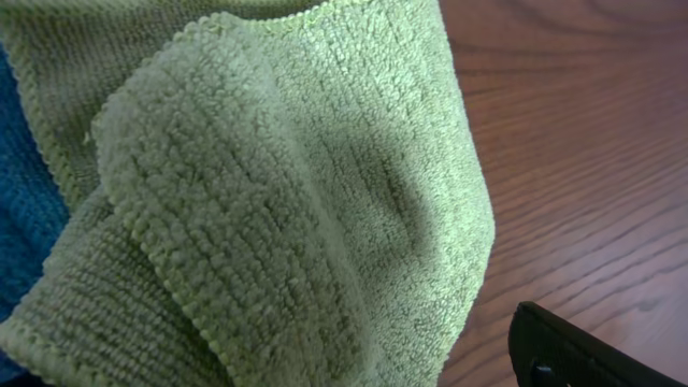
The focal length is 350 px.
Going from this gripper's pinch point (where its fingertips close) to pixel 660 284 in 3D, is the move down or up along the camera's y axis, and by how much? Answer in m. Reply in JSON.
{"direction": "down", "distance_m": 0.036}

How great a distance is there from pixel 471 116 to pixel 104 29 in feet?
0.586

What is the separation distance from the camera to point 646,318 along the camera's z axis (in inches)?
10.11

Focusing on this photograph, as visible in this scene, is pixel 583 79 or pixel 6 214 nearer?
pixel 6 214

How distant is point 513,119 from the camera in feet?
0.723

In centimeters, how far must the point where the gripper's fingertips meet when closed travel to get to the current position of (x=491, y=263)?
13.4

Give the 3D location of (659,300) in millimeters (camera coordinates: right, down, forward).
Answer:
(241, 82, 266)

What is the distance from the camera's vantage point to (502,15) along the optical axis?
0.745 feet

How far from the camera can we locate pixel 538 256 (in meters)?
0.216

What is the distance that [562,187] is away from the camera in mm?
233

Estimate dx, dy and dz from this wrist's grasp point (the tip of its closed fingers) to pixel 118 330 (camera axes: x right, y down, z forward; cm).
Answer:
(-4.0, -0.9, -3.3)

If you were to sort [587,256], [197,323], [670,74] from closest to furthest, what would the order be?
[197,323] < [587,256] < [670,74]

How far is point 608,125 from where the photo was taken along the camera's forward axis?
10.37 inches

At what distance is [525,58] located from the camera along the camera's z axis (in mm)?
232

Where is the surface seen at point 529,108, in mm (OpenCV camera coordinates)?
(120, -57, 228)

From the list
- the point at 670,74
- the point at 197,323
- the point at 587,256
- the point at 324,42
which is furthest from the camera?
the point at 670,74

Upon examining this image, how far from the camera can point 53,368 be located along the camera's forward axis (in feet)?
0.185

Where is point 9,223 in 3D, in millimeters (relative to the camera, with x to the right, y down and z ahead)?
(-83, 7, 85)

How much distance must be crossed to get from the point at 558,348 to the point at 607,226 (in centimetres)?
22.5

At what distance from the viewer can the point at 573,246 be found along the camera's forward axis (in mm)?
231

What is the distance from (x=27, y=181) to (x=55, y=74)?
0.096 ft

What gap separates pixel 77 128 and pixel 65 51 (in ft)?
0.071

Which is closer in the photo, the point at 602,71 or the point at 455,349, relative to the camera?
the point at 455,349

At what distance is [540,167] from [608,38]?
0.478 ft

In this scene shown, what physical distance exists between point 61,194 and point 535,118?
248mm

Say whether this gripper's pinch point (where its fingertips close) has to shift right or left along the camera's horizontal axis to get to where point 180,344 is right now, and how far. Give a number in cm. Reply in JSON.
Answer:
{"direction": "left", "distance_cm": 3.2}

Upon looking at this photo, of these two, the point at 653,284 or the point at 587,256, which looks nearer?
the point at 587,256
